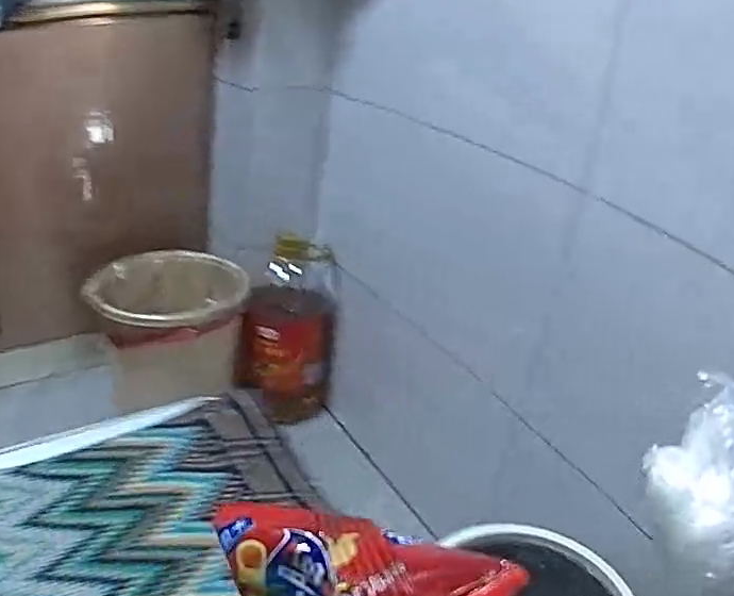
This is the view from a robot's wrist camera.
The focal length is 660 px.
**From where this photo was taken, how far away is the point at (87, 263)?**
1.215 m

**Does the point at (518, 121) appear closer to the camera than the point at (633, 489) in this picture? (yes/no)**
No

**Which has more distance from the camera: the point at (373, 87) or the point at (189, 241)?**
The point at (189, 241)

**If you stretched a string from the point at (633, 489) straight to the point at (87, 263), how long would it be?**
1.050 m

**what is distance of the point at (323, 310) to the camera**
1.186 m

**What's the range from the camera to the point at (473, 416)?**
0.891 m

